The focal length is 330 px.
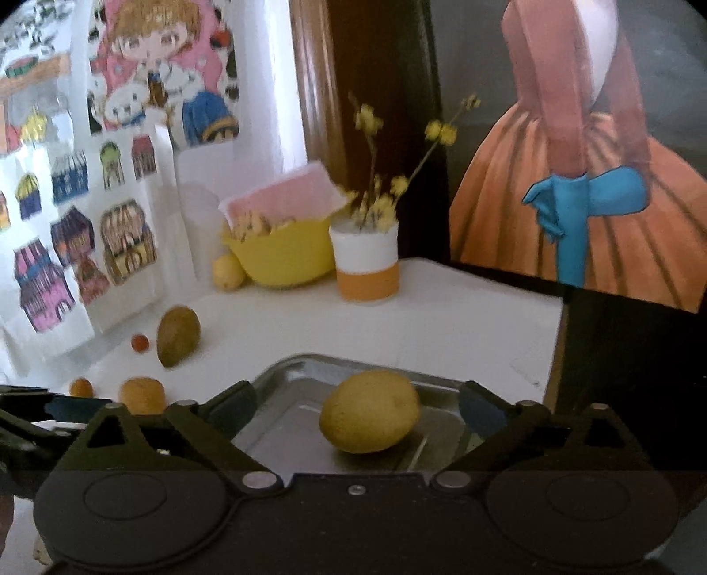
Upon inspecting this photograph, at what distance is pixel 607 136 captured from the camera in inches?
15.43

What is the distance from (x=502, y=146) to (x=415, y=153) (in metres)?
0.187

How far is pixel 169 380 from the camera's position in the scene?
311 mm

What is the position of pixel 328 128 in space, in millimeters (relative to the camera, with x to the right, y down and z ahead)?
(-45, -284, 474)

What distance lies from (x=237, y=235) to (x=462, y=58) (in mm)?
521

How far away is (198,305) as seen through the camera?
463mm

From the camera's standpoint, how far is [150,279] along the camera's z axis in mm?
402

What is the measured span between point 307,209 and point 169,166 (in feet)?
0.723

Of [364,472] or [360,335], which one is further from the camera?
[360,335]

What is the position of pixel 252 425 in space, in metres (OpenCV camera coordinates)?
(-0.085, 0.098, 0.249)

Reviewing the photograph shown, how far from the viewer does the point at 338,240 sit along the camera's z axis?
37.7 centimetres

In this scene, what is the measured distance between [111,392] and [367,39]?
2.261ft

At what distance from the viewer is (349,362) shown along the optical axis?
287 millimetres

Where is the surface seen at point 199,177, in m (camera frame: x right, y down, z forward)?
(-0.242, -0.197, 0.439)

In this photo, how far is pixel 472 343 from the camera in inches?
12.40

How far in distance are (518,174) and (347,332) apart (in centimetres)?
45.1

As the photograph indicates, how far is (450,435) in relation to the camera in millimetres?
211

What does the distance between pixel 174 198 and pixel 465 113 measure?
53.2cm

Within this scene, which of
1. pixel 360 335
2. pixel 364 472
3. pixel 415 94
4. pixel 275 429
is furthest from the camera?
pixel 415 94

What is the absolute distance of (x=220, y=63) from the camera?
1.297ft

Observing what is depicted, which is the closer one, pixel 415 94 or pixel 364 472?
pixel 364 472

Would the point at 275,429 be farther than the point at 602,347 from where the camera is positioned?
No

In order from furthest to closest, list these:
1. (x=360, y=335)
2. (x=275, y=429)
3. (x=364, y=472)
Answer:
(x=360, y=335) > (x=275, y=429) > (x=364, y=472)
